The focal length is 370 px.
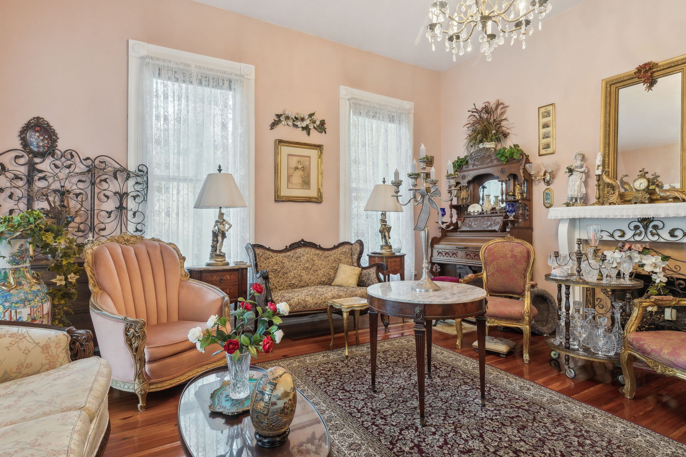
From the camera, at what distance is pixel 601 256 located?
326 centimetres

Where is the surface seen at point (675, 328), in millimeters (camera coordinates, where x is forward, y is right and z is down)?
(3428, 3083, 935)

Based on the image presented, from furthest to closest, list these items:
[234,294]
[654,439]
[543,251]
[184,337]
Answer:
[543,251], [234,294], [184,337], [654,439]

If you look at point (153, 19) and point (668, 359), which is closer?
point (668, 359)

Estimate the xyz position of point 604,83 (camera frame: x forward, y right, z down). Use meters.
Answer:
(3.98, 2.78, -1.54)

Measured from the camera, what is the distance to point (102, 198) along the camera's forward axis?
355 cm

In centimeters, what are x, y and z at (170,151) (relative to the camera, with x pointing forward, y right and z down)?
(387, -180, -80)

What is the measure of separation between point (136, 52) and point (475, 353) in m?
4.37

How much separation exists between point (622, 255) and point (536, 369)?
1110 mm

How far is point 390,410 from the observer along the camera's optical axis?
2.30 m

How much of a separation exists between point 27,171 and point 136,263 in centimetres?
137

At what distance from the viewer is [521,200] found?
4.60 meters

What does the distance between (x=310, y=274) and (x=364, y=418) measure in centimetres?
234

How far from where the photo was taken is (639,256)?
111 inches

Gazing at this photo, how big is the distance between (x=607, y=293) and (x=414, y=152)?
10.0 feet

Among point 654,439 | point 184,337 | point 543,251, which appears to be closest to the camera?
point 654,439

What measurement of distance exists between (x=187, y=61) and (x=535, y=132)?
163 inches

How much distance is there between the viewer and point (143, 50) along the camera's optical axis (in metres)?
3.73

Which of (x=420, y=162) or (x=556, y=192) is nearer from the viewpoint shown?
(x=420, y=162)

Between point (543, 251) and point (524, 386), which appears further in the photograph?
point (543, 251)

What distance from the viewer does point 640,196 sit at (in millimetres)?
3592

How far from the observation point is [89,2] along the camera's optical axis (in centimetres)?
354

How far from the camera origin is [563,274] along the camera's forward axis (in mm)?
3036
